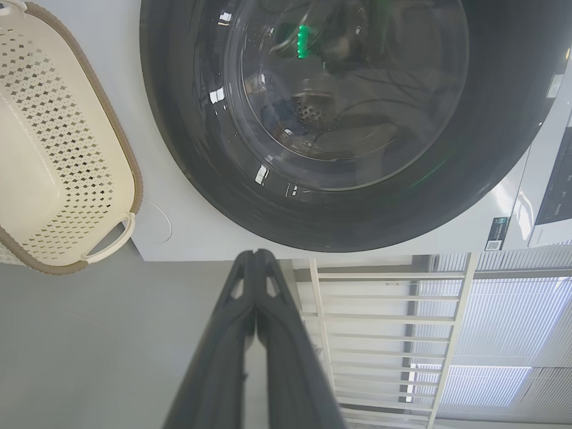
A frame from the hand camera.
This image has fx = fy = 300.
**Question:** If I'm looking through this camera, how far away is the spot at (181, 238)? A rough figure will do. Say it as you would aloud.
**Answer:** Fifty-two centimetres

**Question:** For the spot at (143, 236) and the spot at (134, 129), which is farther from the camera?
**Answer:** The spot at (143, 236)

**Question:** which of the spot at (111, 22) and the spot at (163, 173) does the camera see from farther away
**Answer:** The spot at (163, 173)

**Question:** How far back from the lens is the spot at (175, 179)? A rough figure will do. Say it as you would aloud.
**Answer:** Forty-five centimetres

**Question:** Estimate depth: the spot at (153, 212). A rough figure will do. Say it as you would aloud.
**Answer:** Forty-nine centimetres

